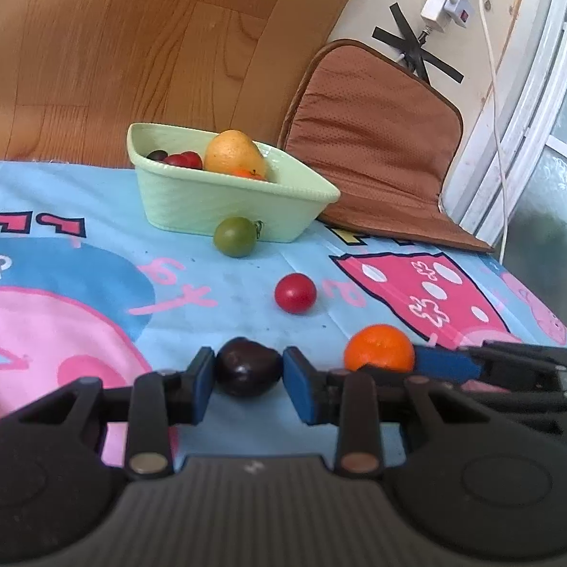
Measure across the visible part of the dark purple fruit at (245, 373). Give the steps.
Real size ~ 2.6 cm
Endpoints: (237, 398), (257, 342)
Size in pixels = sqrt((257 - 237)**2 + (398 - 342)**2) = 59 px
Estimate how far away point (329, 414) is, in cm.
10.3
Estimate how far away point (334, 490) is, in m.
0.051
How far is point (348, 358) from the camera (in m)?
0.177
